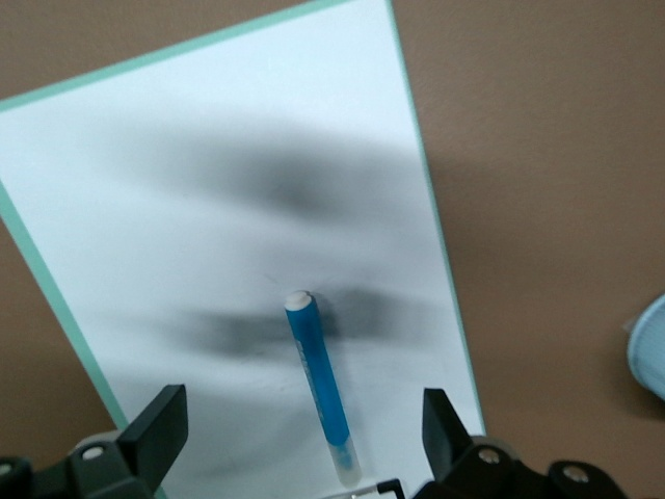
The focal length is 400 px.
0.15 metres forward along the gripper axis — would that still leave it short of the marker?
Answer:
No.
